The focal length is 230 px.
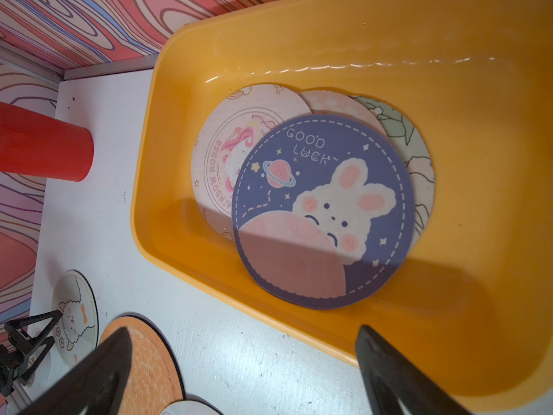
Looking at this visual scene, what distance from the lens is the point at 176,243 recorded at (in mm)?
287

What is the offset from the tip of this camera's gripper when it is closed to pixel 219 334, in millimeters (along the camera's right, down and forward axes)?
(-63, 103, 199)

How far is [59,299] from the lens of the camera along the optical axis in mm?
437

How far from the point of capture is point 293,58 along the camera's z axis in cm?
26.0

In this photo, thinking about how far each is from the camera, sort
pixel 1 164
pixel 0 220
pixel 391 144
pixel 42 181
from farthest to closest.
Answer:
pixel 42 181 → pixel 0 220 → pixel 1 164 → pixel 391 144

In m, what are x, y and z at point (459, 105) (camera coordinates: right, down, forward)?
(0.151, -0.079, 0.215)

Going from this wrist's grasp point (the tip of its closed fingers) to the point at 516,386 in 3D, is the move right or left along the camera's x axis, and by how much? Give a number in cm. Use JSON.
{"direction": "right", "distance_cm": 13.7}

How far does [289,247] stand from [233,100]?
0.626ft

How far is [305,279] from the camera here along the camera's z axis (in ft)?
0.77

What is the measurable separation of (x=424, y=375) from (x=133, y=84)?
0.50m

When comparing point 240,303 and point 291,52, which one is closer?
point 240,303

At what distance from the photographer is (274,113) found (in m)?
0.27

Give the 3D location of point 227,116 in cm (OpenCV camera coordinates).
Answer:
(-6.6, -11.3, 30.2)

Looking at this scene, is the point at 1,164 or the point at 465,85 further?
the point at 1,164

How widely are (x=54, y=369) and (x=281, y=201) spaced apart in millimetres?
595

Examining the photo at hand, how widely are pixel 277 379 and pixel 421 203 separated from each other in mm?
226

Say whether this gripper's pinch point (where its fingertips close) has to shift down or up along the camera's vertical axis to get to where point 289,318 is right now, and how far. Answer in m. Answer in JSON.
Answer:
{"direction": "down", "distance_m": 0.037}

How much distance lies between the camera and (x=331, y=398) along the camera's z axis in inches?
9.54

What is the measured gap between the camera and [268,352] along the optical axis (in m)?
0.27

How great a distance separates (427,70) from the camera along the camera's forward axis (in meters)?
0.22

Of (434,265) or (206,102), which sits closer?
(434,265)

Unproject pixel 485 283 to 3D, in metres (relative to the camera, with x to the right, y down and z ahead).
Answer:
(0.158, 0.055, 0.199)

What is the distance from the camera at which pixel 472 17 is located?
0.19m

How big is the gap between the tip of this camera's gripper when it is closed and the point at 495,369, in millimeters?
157

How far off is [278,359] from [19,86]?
2.469ft

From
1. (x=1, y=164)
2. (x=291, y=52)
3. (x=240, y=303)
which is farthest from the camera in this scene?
(x=1, y=164)

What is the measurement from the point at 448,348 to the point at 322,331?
86mm
